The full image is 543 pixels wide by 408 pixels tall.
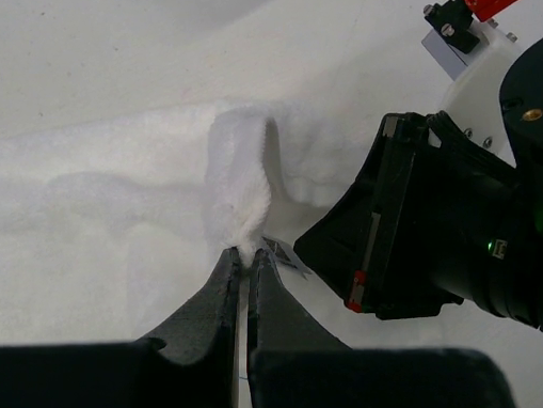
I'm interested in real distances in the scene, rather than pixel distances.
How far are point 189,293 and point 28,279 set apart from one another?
0.402 ft

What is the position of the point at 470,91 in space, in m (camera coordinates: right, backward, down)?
(0.092, -0.189, -0.052)

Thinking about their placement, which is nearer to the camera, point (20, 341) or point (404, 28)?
point (20, 341)

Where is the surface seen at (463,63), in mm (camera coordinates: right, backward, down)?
(89, -189, -65)

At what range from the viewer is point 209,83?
334 mm

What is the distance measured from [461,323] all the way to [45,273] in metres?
0.310

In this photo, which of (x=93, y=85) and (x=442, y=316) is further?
(x=93, y=85)

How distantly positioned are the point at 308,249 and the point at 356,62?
0.167 m

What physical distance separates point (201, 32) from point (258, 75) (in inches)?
2.46

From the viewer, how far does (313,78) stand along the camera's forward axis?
33.3 centimetres

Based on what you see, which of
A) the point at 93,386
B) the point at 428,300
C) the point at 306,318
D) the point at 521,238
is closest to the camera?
the point at 93,386

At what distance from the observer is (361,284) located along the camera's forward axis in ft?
0.641

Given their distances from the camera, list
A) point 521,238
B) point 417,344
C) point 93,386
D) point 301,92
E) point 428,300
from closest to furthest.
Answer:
point 93,386, point 521,238, point 428,300, point 417,344, point 301,92

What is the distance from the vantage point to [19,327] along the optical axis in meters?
0.308

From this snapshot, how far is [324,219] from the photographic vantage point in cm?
25.4

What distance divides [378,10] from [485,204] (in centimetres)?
24.1

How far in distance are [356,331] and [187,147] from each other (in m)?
0.188

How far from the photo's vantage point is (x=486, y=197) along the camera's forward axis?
6.56 inches

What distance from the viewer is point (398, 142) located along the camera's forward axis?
0.185m

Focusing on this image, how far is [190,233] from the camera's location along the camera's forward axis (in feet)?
1.038

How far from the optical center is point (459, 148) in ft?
0.605

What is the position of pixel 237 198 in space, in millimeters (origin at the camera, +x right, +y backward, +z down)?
(-12, -150, -2)

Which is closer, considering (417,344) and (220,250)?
(220,250)
